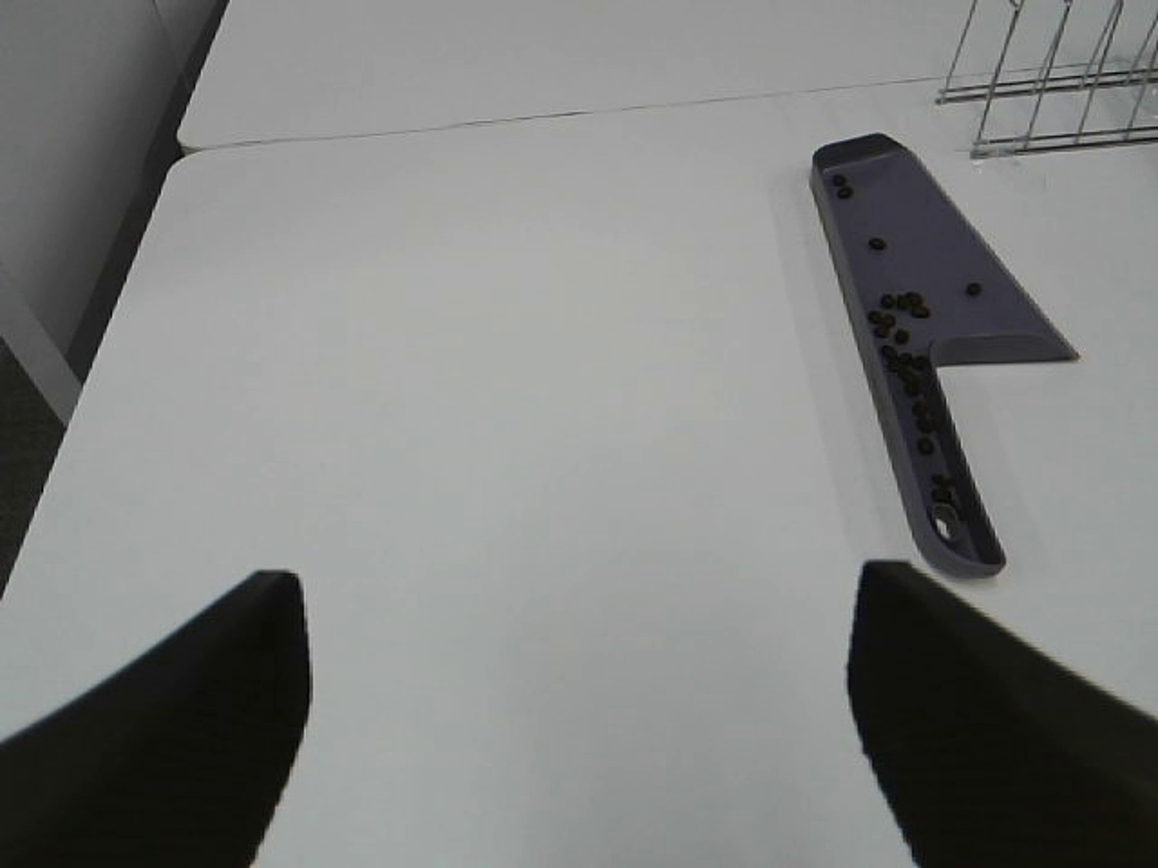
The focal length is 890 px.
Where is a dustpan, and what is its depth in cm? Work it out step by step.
Location: (916, 254)
Endpoints: (864, 373), (1049, 320)
Size in pixels = sqrt((1049 - 864)^2 + (373 - 320)^2) = 192 px
Actual size ≈ 10.8 cm
Depth = focal length * actual size / size in pixels = 890 * 10.8 / 192 = 50.1 cm
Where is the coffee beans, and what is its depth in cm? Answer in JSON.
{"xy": [901, 335], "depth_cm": 48.0}
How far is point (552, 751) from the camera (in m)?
0.36
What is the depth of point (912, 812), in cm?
10.4
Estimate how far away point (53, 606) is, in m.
0.41
